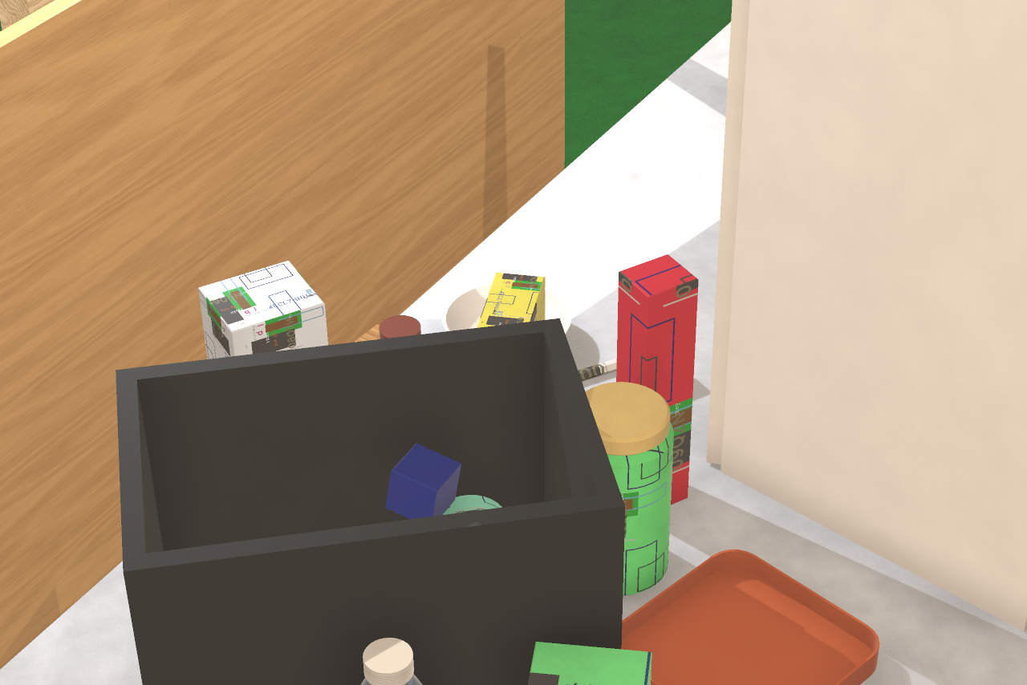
(1) What distance separates the tray at (748, 630) from the camera? Answer in a sentence.
Solution: The tray at (748, 630) sits 1.43 metres from the camera.
(2) How far do you reckon the surface at (623, 669) is from the cube at (423, 484)? Answer in a sentence.
Solution: The Euclidean distance from the surface at (623, 669) to the cube at (423, 484) measures 0.20 metres.
(3) Report the depth value at the cube at (423, 484). Answer in a sentence.
Solution: The cube at (423, 484) sits 1.34 metres from the camera.
(4) the camera and the surface at (294, 535) more than 0.6 metres apart? Reply YES or NO.
Solution: YES
(5) Estimate depth: the surface at (456, 624). Answer in a sentence.
Solution: The surface at (456, 624) has a depth from the camera of 1.25 metres.
(6) What's the depth of the surface at (460, 523) in this frame? Answer in a sentence.
Solution: The camera sees the surface at (460, 523) at a depth of 1.20 metres.
